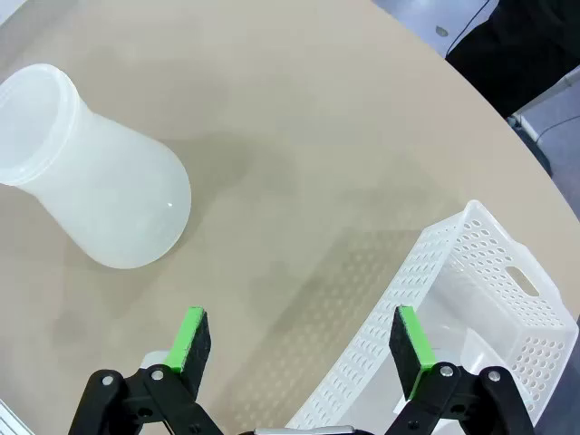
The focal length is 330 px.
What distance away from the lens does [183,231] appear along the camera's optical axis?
0.255 metres

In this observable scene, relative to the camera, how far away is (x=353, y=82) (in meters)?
0.301

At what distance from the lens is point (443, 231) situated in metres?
0.244

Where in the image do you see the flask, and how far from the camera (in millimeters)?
(95, 194), 130 millimeters

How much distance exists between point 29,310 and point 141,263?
0.127 m

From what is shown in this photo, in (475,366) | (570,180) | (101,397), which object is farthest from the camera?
(570,180)

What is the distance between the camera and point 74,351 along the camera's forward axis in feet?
0.732

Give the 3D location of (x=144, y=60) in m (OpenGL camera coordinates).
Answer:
(-0.141, 0.156, -0.267)

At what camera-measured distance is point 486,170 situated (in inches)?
12.50

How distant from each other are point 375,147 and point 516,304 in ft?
0.754

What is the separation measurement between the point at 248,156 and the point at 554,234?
38.6cm

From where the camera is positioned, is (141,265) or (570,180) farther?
(570,180)

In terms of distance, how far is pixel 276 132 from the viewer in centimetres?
28.0

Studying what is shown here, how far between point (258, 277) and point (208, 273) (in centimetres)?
4.0

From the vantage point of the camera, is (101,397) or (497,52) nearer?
(101,397)

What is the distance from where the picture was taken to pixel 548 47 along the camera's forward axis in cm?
53.8

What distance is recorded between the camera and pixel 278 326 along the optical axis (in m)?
0.258

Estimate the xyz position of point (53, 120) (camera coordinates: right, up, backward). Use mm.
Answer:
(-84, 36, -91)
